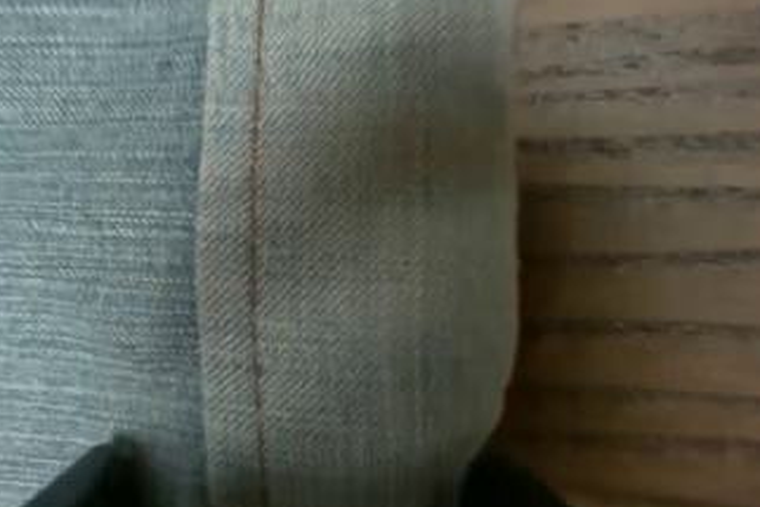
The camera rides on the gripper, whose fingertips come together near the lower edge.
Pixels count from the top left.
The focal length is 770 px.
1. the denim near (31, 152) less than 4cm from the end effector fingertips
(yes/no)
no
